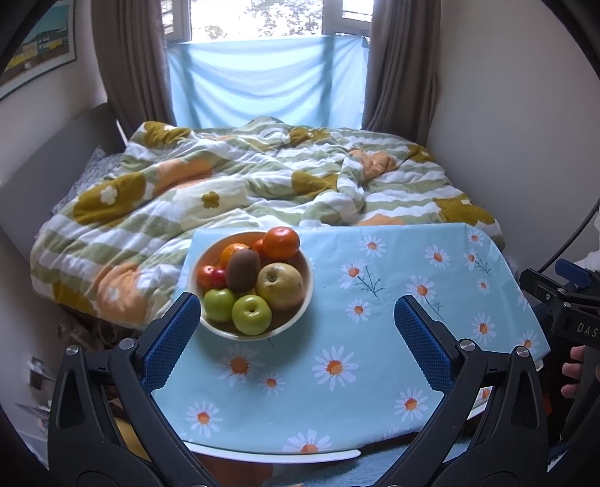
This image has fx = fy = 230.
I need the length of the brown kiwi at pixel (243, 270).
End to end, the brown kiwi at pixel (243, 270) spans about 69 mm.

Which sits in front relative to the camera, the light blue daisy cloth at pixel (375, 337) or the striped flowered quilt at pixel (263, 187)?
Between the light blue daisy cloth at pixel (375, 337) and the striped flowered quilt at pixel (263, 187), the one more in the foreground is the light blue daisy cloth.

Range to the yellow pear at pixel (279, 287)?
The depth at the yellow pear at pixel (279, 287) is 302 mm.

